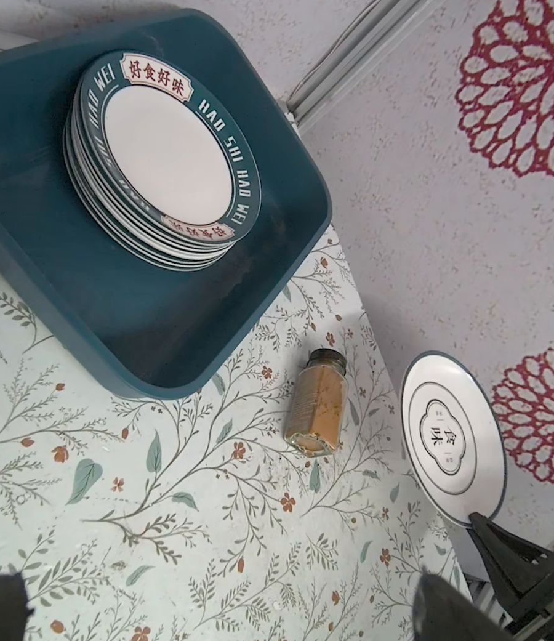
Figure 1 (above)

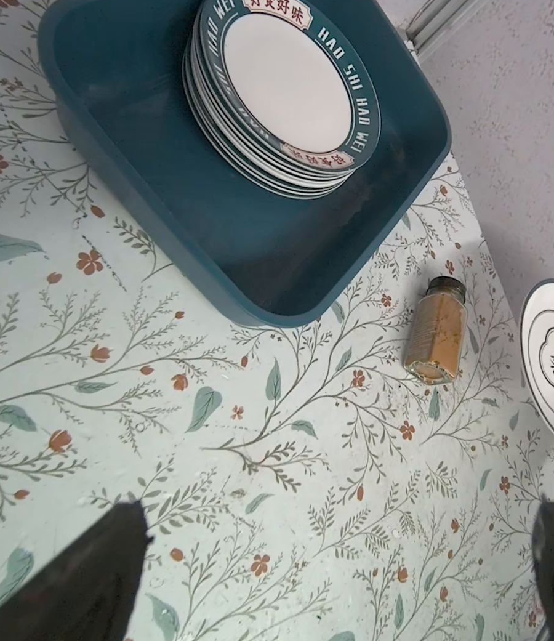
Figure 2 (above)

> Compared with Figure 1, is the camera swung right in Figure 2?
No.
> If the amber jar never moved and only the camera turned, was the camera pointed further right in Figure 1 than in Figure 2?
Yes.
